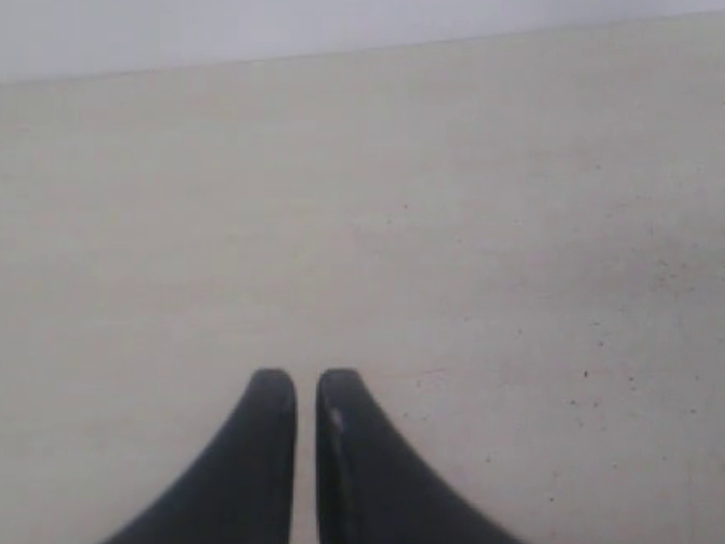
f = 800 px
estimated depth of point <442, 337> (m) = 0.332
point <82, 435> camera distance (m) = 0.308
more remote of point <491, 272> and point <478, 443> = point <491, 272>
point <676, 171> depth (m) = 0.407
point <476, 173> range from camera (m) = 0.422
point <263, 145> camera depth (m) = 0.462
